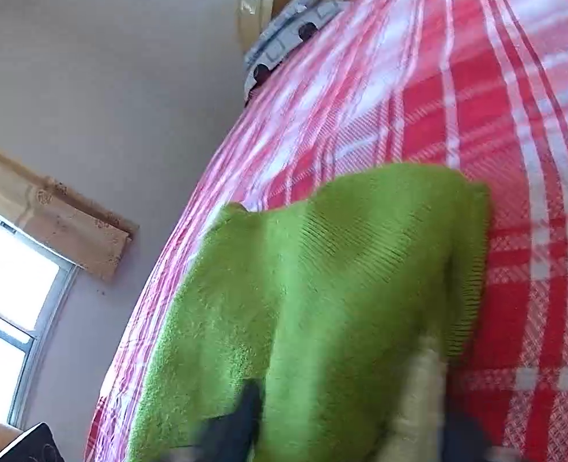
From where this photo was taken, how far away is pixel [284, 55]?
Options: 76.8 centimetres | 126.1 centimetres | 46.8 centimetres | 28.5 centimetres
126.1 centimetres
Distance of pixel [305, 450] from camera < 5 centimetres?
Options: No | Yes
No
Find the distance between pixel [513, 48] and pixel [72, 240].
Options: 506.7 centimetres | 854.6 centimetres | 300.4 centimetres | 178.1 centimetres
178.1 centimetres
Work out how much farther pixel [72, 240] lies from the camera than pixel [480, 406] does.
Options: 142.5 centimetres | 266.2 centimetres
142.5 centimetres
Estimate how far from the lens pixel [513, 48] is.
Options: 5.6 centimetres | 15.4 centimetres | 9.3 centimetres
15.4 centimetres
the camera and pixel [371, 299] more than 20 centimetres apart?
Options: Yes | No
No
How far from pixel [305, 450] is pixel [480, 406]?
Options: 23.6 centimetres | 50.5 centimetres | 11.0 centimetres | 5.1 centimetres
5.1 centimetres
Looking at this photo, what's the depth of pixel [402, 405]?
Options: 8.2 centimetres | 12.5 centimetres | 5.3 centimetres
8.2 centimetres
